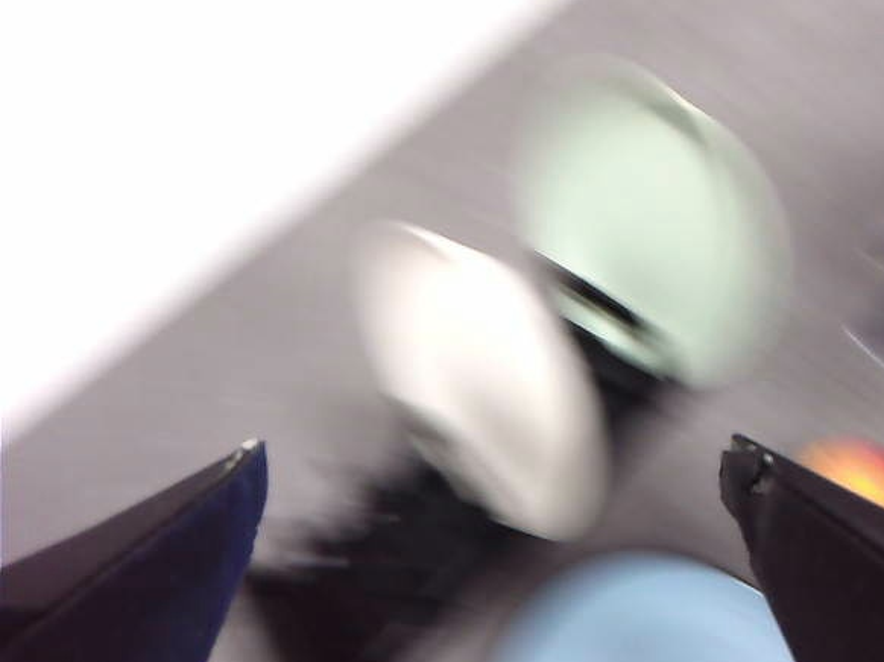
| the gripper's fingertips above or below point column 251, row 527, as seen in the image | Above. |
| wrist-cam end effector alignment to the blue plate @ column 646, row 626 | 90 mm to the right, then 247 mm down. |
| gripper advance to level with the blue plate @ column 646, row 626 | 212 mm. |
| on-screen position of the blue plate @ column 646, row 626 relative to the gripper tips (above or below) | Below. |
